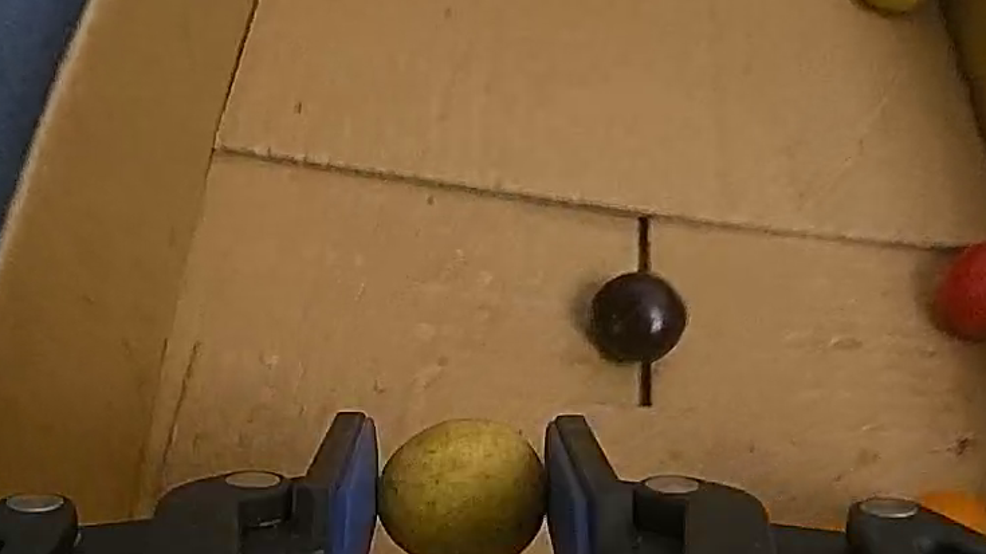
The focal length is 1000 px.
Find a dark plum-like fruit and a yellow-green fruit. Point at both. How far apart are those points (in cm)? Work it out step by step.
Dark plum-like fruit: at (637, 317), depth ≈ 26.7 cm
Yellow-green fruit: at (463, 495), depth ≈ 13.0 cm
Difference in the image plane ≈ 4.8 cm
Depth difference = 26.7 - 13.0 = 13.7 cm
Total distance = √(difference in the image plane² + depth difference²) = √(4.8² + 13.7²) = 14.5 cm
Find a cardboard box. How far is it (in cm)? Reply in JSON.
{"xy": [65, 160], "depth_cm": 18.4}
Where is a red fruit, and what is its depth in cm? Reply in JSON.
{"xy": [983, 290], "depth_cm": 27.6}
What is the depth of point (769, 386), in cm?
27.5
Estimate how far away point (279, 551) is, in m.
0.097
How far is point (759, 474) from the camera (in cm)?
25.8
